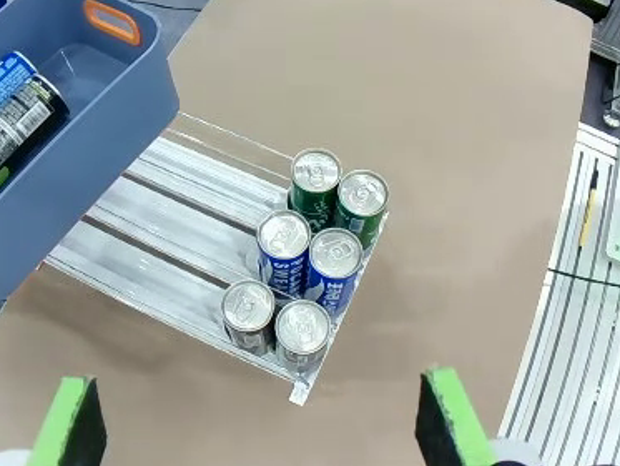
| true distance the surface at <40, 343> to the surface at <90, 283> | 10cm |
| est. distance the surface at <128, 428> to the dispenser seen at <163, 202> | 28cm |
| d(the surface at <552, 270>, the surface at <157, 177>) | 60cm |
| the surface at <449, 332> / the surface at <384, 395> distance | 11cm |
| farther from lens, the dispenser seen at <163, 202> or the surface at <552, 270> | The surface at <552, 270> |
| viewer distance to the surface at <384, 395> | 65cm |
